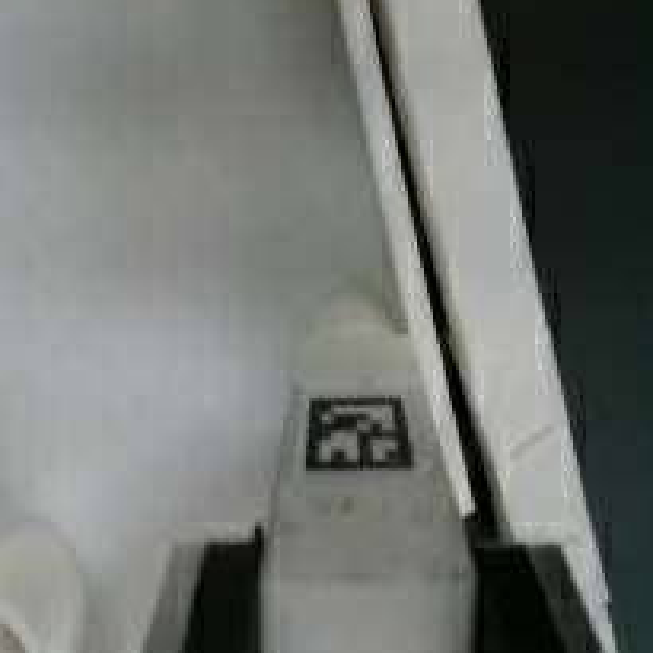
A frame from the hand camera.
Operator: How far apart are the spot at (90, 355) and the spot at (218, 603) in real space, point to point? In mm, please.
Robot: 104 mm
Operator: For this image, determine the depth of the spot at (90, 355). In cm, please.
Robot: 16 cm
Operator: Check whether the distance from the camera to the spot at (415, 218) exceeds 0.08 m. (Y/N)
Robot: Y
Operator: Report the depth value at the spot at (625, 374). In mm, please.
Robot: 156 mm
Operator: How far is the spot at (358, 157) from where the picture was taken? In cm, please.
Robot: 14 cm
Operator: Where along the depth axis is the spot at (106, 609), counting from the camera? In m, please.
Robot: 0.17 m
